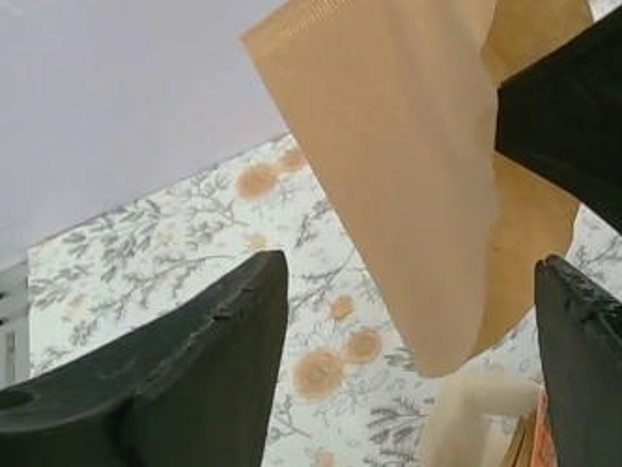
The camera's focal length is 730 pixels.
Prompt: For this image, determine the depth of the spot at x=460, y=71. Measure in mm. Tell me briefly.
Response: Looking through the camera, the spot at x=460, y=71 is about 149 mm away.

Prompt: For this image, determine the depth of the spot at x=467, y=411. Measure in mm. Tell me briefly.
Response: Looking through the camera, the spot at x=467, y=411 is about 395 mm away.

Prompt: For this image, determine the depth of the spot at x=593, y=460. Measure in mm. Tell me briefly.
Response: Looking through the camera, the spot at x=593, y=460 is about 97 mm away.

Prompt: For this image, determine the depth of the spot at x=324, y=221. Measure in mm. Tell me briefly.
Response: Looking through the camera, the spot at x=324, y=221 is about 642 mm away.

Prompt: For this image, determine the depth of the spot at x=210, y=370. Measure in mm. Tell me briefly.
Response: Looking through the camera, the spot at x=210, y=370 is about 101 mm away.

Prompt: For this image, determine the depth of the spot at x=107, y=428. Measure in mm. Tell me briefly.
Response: Looking through the camera, the spot at x=107, y=428 is about 70 mm away.

